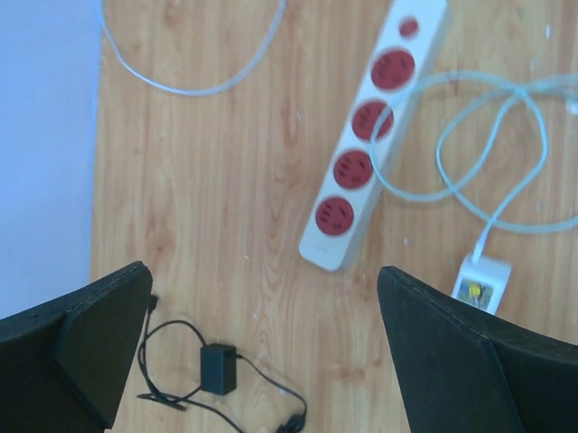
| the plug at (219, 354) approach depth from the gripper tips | 7.9 cm |
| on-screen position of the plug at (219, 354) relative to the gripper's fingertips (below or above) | below |
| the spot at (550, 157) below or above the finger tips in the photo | above |
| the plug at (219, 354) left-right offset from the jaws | left by 5.3 cm |
